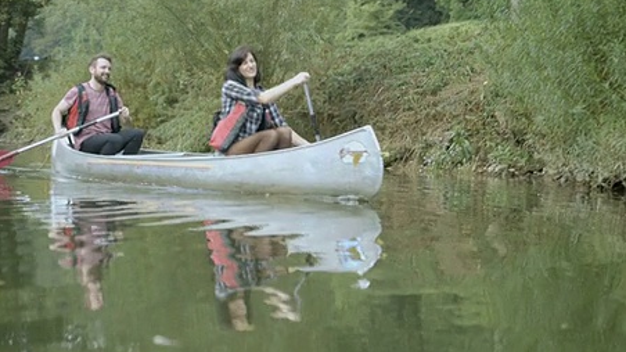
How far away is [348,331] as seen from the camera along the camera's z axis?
3359 millimetres

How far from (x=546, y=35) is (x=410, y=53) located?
21.1 ft

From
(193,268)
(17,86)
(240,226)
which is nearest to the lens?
(193,268)

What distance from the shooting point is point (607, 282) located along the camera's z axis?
177 inches

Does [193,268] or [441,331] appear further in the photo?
[193,268]

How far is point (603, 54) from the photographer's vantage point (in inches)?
346

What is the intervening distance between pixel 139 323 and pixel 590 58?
6.50 metres

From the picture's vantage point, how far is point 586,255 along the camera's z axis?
5335 millimetres

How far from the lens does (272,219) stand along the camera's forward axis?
661 centimetres

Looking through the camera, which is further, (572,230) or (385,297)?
(572,230)

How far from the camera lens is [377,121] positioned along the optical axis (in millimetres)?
14117

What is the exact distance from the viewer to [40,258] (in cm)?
477

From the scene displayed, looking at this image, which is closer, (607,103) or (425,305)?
(425,305)

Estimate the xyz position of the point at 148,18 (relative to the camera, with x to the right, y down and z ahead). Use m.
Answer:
(-2.57, -2.46, 14.71)

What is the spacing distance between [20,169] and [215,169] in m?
4.81

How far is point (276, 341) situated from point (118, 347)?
0.53 m

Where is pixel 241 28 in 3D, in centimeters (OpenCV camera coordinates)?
(-105, -217, 1385)

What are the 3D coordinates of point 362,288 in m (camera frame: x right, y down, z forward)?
(0.21, 0.49, 4.11)

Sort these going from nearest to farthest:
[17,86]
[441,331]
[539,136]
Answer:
[441,331], [539,136], [17,86]

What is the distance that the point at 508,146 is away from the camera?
39.4 feet

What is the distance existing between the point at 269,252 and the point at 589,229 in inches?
103

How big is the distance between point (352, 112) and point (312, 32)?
1479mm

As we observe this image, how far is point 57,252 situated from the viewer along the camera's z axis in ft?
16.3
